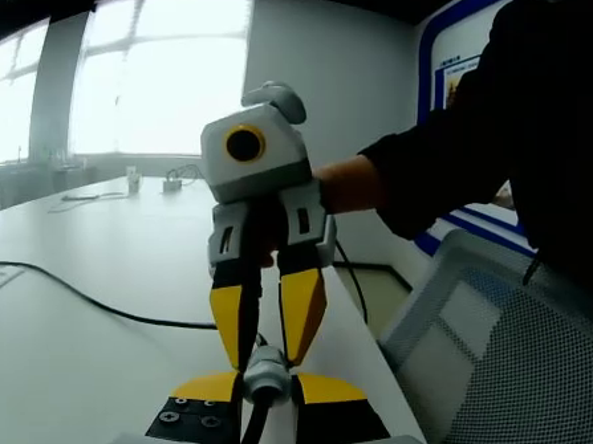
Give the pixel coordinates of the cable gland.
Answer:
(265, 377)

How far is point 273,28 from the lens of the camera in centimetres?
205.1

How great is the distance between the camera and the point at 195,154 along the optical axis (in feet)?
7.414

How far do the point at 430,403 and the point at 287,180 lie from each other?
256 millimetres

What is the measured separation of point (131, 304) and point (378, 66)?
102.70 inches

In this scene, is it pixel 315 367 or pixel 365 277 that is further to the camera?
pixel 365 277

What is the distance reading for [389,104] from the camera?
2281mm

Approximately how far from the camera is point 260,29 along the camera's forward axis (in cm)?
204.5

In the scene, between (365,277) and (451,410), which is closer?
(451,410)

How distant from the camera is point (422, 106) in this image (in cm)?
213.7

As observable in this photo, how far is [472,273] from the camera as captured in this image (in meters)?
0.255

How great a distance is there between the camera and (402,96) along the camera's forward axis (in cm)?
227.2

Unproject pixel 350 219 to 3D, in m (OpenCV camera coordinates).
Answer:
(0.503, -0.029, 2.571)

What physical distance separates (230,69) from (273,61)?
0.377 m

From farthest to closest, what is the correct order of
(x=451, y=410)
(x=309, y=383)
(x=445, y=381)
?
(x=445, y=381)
(x=451, y=410)
(x=309, y=383)

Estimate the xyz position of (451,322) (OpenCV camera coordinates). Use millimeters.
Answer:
(170, 103, 256)

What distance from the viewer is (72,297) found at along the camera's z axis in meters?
0.291

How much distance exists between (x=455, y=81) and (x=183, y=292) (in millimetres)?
2267
